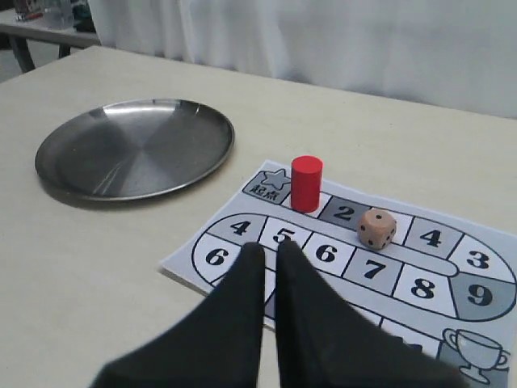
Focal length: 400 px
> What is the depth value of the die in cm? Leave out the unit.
38.8
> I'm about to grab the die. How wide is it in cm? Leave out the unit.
3.5
